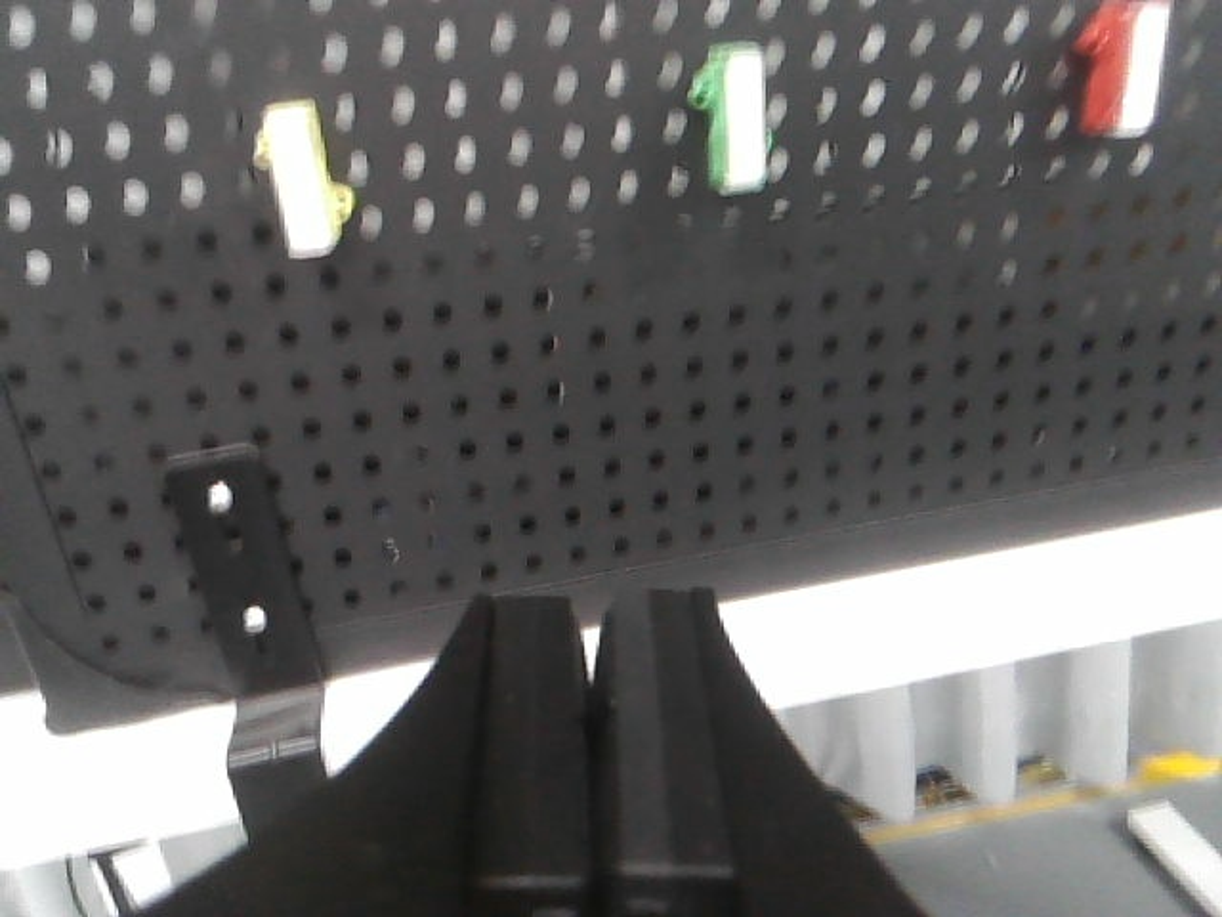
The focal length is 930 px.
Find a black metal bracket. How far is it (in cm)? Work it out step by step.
Position in the image: (222, 497)
Edges: (219, 644), (308, 624)
Span in the image = √((308 − 219)² + (644 − 624)²) = 91 px
Physical span ≈ 3.0 cm
Distance from the camera = focal length × physical span / span in the image = 930 × 3.0 / 91 = 30.7 cm
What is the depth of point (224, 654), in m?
0.314
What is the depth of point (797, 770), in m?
0.080
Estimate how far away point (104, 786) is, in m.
0.309
